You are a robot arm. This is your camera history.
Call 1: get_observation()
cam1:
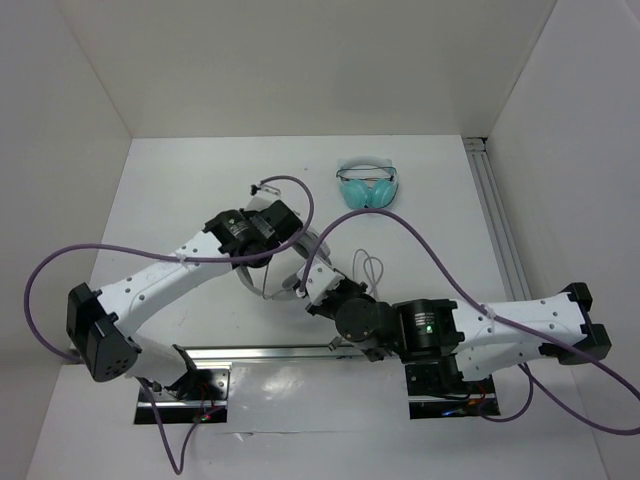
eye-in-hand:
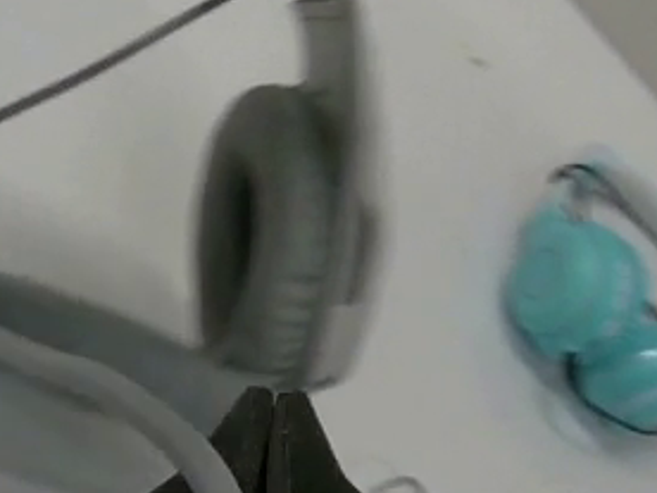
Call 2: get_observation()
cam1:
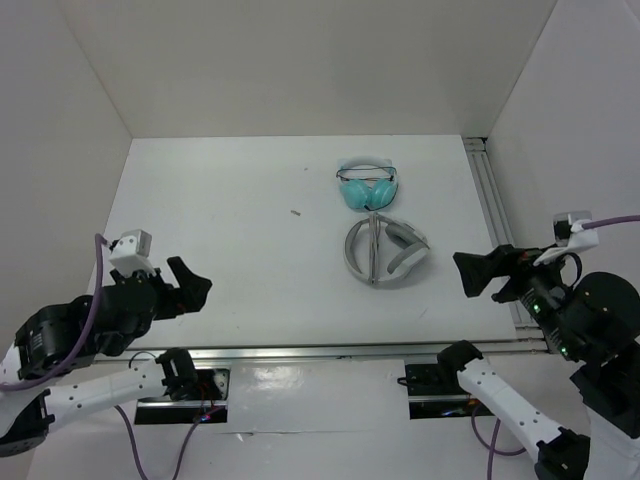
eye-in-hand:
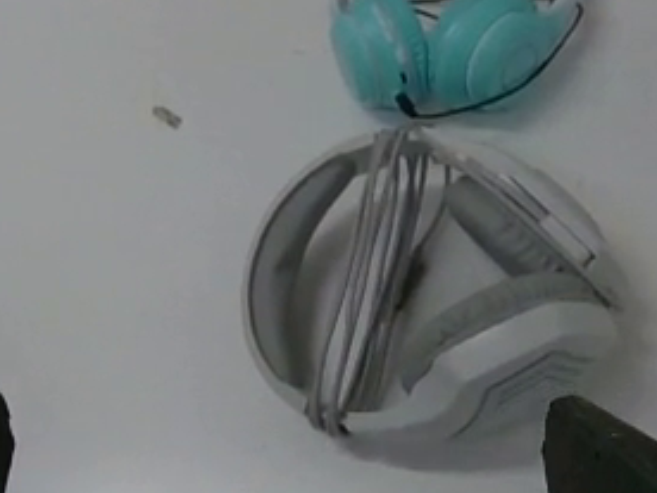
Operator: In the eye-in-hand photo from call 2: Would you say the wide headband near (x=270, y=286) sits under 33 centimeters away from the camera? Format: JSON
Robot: {"estimate": false}
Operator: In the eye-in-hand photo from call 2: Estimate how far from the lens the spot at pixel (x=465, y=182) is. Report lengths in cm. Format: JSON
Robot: {"estimate_cm": 54.2}
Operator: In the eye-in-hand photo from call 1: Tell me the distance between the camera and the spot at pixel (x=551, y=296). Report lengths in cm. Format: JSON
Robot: {"estimate_cm": 55.4}
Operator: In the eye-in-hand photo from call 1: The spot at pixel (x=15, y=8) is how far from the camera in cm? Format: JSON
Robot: {"estimate_cm": 51.7}
